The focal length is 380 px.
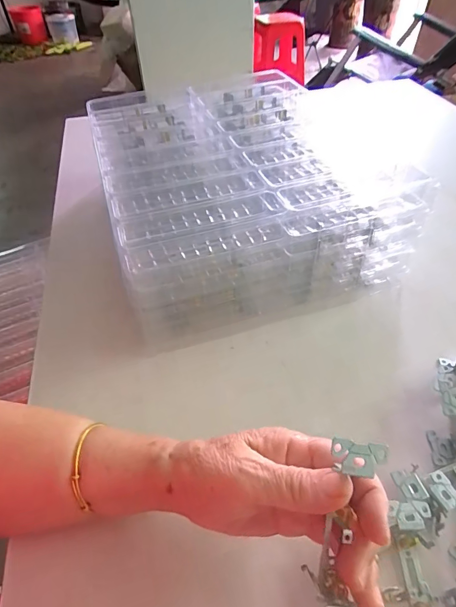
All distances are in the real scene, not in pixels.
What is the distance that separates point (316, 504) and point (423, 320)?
1.073ft

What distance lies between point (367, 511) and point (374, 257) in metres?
0.317

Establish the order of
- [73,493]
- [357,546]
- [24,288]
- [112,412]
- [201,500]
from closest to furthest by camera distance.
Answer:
[357,546], [201,500], [73,493], [112,412], [24,288]

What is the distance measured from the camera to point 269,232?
407mm

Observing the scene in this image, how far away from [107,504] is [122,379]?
141 mm

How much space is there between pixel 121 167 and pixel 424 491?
49.2 cm

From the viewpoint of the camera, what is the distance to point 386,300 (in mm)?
482

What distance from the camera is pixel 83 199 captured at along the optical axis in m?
0.716

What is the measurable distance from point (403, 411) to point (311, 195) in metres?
0.257

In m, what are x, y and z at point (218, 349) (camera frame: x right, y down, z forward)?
(-0.011, 0.053, 0.439)

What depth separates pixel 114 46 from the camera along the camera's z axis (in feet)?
7.329

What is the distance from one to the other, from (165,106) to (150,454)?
22.13 inches

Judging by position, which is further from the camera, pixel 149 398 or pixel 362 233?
pixel 362 233

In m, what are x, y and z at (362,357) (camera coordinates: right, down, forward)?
(0.150, 0.060, 0.422)

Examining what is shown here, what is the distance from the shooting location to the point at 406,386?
39.4cm

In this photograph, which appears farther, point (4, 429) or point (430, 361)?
point (430, 361)

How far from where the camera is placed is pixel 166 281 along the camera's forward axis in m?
0.383

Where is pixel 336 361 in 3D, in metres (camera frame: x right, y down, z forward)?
(0.119, 0.064, 0.417)

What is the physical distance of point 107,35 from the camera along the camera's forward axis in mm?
2129

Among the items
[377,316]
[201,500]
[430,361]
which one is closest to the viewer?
[201,500]

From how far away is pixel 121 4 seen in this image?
2.182 meters

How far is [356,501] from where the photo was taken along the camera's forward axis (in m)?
0.217

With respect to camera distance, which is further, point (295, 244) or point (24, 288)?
point (24, 288)
